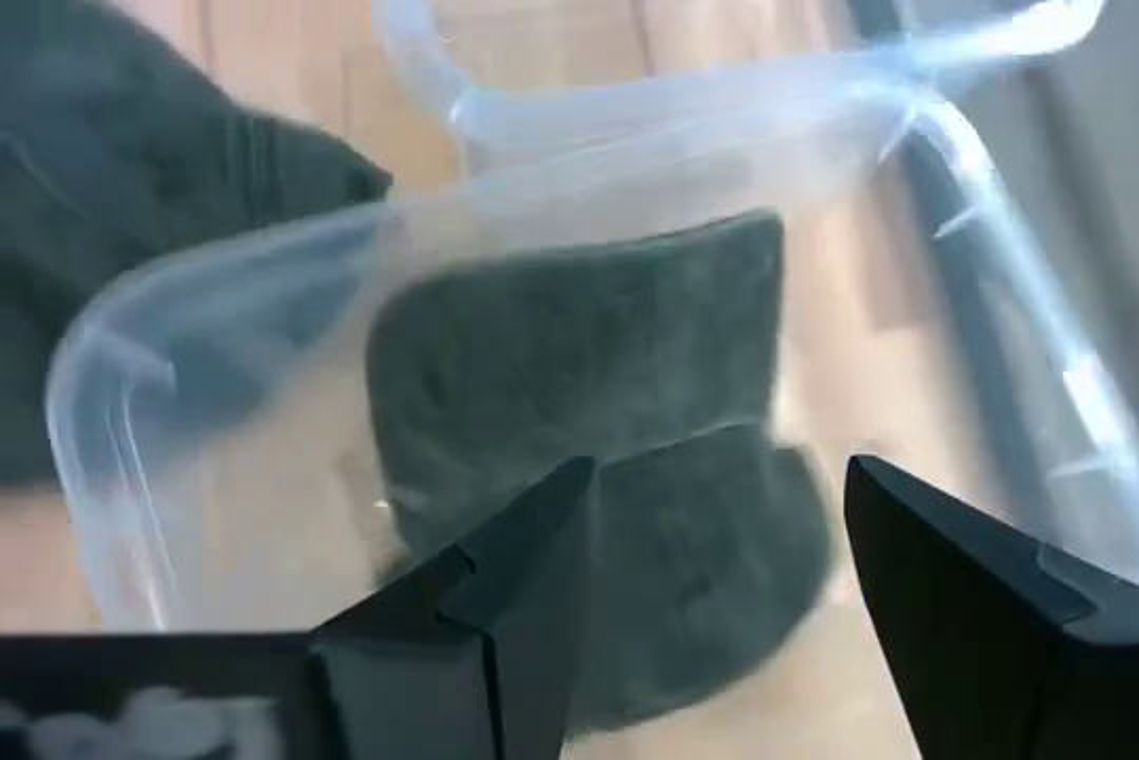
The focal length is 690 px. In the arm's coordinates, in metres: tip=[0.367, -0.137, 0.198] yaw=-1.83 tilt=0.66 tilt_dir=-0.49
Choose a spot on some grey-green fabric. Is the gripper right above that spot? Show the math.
Grey-green fabric: at (522, 402)
Spot straight below the gripper: (641, 537)
Error right in the image ≈ -0.040 m
Error up in the image ≈ 0.040 m
Image right, in the arm's axes = (cos(yaw), sin(yaw)) = (cos(-1.83), sin(-1.83)) = (-0.256, -0.967)
Image up, in the arm's axes = (-sin(yaw), cos(yaw)) = (0.967, -0.256)
Move = error right × image right + error up × image up = -0.040 × (-0.256, -0.967) + 0.040 × (0.967, -0.256) = (0.049, 0.028) m
Goal = tip + move = (0.367, -0.137) + (0.049, 0.028) = (0.416, -0.109) m
Length of the move = √(0.049² + 0.028²) = 0.056 m
Lined up (within 0.02 m)? 0.056 ≥ 0.02, so no
